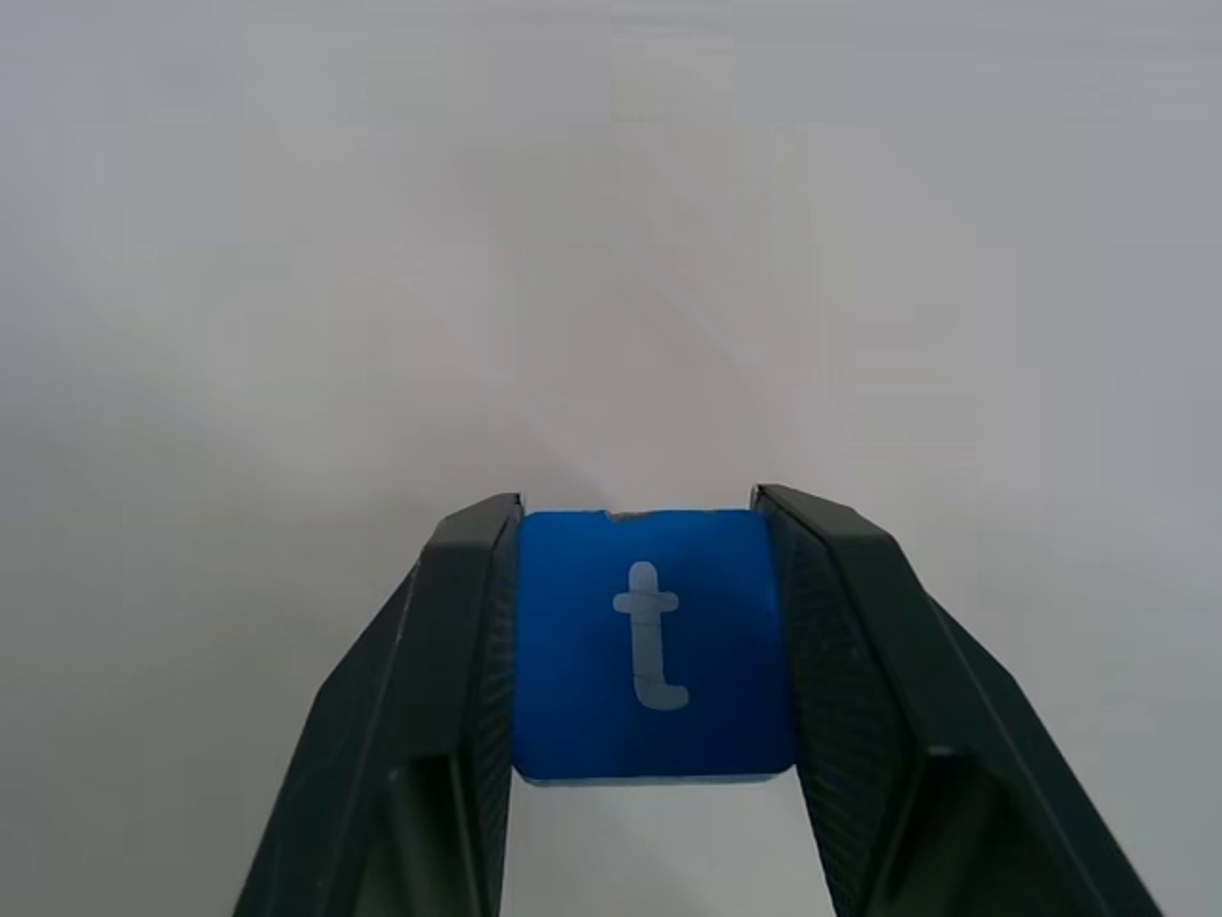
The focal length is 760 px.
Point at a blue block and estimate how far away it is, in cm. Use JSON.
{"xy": [613, 705], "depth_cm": 8.3}
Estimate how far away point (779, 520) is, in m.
0.09
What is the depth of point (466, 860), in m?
0.06
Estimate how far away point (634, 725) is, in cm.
8.2
